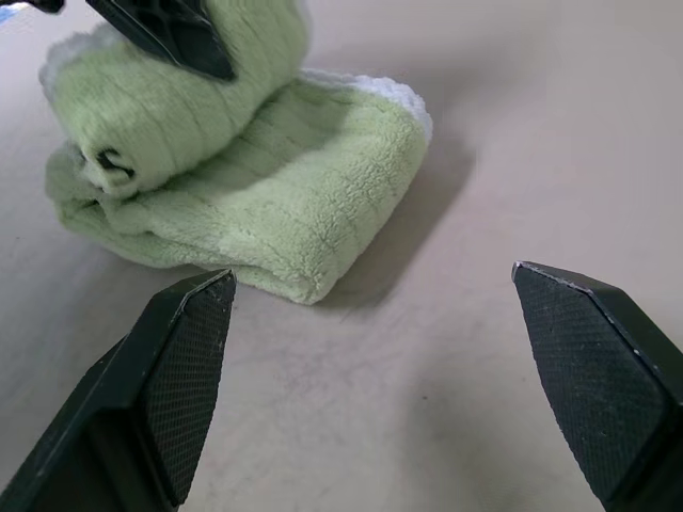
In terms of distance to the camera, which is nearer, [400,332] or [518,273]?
[518,273]

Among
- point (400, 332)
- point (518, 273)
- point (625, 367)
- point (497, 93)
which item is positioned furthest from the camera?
point (497, 93)

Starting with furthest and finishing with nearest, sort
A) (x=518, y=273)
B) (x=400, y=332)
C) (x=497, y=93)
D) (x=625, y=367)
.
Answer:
1. (x=497, y=93)
2. (x=400, y=332)
3. (x=518, y=273)
4. (x=625, y=367)

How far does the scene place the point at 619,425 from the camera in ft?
0.215

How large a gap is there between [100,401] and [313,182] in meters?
0.112

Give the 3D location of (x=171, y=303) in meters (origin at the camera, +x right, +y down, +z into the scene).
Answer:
(-0.029, 0.008, 0.074)

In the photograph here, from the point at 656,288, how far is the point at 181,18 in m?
0.173

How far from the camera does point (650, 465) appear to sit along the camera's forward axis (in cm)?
6.0

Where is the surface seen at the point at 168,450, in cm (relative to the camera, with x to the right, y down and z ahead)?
(-2.6, 3.0, 6.4)

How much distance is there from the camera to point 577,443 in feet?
0.249

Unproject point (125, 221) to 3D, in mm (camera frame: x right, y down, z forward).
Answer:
(-85, -14, 170)

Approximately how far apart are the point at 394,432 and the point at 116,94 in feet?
0.462

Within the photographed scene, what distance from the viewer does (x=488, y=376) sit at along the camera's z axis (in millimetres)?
127

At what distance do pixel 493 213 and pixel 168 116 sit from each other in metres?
0.123

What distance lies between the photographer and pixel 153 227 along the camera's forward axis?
164mm

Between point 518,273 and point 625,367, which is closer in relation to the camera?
point 625,367

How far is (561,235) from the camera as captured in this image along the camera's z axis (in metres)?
0.148

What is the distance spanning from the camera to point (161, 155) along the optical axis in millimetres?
150

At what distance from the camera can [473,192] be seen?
6.60 inches

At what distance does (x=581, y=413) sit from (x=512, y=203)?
0.332ft

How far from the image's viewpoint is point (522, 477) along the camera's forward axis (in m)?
0.108

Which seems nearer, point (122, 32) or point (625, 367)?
point (625, 367)

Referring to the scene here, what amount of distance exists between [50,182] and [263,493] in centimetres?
15.7
